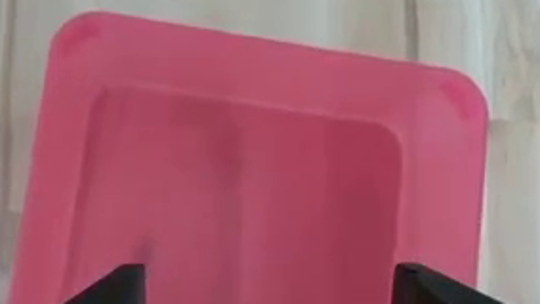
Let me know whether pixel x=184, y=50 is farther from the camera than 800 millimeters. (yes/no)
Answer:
No
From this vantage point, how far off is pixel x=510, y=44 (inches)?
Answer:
About 14.2 inches
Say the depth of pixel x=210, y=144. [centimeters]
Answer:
About 31.9 centimeters
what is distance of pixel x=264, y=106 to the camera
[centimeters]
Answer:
About 32.8 centimeters
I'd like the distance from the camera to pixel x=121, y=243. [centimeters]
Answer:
About 30.1 centimeters
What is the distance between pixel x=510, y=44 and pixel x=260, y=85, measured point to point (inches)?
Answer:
About 5.7 inches
